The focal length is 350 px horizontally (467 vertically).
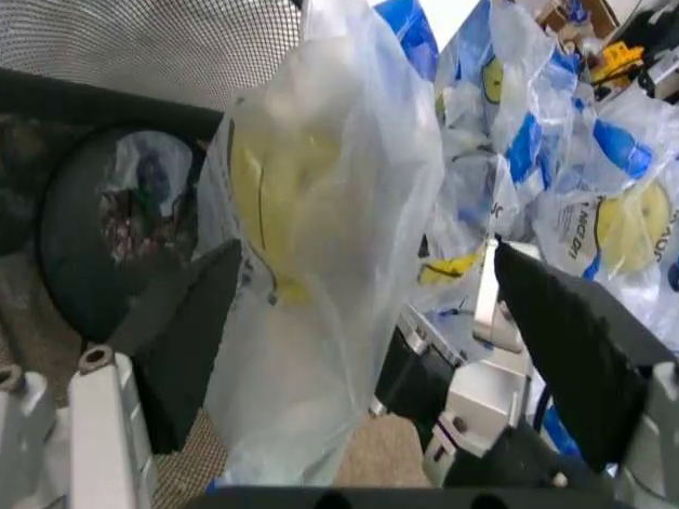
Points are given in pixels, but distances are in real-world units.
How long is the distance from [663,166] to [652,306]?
0.596 ft

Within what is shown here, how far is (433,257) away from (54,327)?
1.901ft

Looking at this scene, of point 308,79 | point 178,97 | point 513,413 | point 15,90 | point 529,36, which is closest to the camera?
point 513,413

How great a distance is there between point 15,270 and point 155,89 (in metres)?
0.234

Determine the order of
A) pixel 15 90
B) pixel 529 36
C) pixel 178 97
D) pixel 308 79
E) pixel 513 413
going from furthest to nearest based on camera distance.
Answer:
pixel 529 36 → pixel 178 97 → pixel 15 90 → pixel 308 79 → pixel 513 413

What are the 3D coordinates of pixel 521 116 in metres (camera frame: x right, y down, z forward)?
(0.346, -0.196, 0.663)

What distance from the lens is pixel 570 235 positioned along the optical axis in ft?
2.295

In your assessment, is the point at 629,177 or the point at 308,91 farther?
the point at 629,177

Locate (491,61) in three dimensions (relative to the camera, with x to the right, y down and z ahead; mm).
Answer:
(322, -306, 739)

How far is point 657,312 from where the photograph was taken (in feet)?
1.923

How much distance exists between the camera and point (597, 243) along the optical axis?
0.651 m

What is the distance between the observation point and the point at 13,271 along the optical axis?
1.200 ft

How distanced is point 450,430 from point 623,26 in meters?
3.524

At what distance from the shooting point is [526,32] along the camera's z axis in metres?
0.698

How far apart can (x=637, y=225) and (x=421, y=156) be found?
63.9cm

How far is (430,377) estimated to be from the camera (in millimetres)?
177

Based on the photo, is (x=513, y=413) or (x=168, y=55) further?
(x=168, y=55)

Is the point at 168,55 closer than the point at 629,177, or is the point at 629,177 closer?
the point at 168,55

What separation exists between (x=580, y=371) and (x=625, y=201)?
27.69 inches

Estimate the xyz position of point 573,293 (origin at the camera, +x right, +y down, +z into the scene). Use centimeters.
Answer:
(6.2, 0.8, 9.2)

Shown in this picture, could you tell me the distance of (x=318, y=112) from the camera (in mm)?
199

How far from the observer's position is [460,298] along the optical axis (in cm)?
65.9

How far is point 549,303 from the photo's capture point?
3.91 inches
